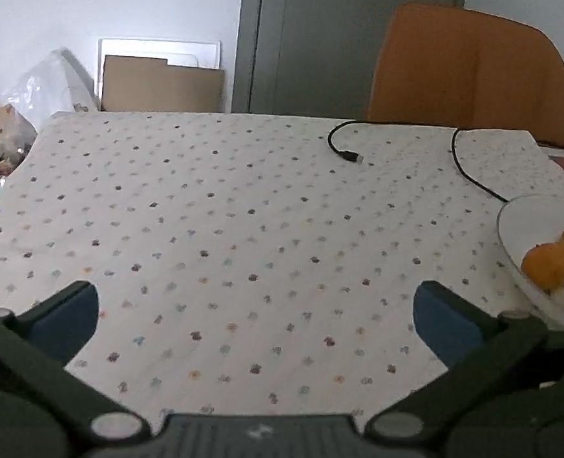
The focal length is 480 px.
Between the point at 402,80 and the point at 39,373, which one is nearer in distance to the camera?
the point at 39,373

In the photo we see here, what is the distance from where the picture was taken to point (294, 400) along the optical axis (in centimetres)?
27.9

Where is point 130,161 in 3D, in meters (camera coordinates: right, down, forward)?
(-0.159, -0.069, 0.483)

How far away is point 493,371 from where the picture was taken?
0.075 m

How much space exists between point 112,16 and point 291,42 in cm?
67.9

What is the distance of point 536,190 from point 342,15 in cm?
134.8

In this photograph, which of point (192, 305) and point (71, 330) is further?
point (192, 305)

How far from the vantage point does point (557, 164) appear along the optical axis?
618 mm

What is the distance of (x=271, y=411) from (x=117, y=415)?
222 mm

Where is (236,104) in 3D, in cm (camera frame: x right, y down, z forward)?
(-17.7, -47.7, 181.2)

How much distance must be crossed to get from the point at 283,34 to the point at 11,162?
3.585ft

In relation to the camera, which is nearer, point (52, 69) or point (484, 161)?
point (484, 161)

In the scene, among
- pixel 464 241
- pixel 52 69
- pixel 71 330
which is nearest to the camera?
pixel 71 330

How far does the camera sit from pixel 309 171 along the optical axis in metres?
0.512

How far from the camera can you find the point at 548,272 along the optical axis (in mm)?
355

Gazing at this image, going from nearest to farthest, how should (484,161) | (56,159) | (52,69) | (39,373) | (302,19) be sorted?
(39,373), (56,159), (484,161), (52,69), (302,19)

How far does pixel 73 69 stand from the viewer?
154.6 centimetres

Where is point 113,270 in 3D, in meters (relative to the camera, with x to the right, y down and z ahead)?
(-0.126, 0.034, 0.347)

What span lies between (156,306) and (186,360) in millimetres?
52

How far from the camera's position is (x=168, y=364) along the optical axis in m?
0.287

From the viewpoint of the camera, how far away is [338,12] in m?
1.656

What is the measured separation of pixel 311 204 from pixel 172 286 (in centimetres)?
17.0

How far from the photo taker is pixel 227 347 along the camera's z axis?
306 mm
